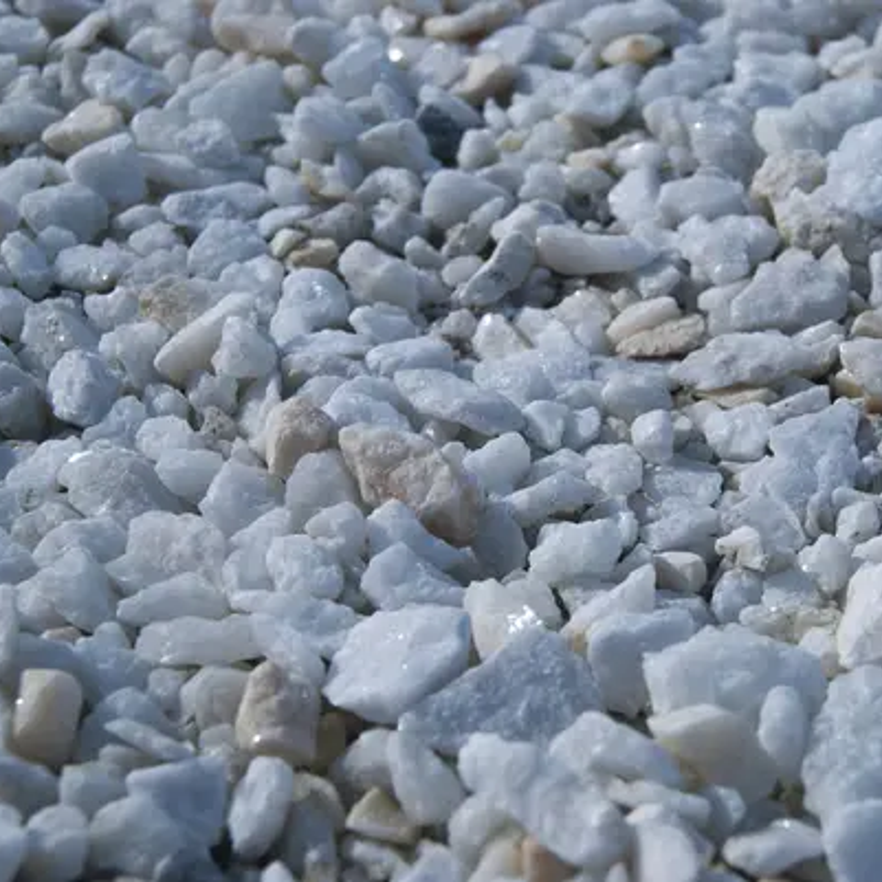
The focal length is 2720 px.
From where the picture was taken, the beige stone near <47, 715> is about 39.5 centimetres away.
Between the angular stone fragment near <509, 696> and point <630, 357>, the greater distance from the camera belongs to point <630, 357>.
The distance between the lens and point <491, 535> is 44.2 centimetres.
Point <764, 592> sits 43.1 centimetres from the camera.
The depth at point <291, 245> is 51.2 centimetres.
In the real scene, the angular stone fragment near <509, 696> and the beige stone near <47, 715> are separated by 6.7 centimetres, point to point.
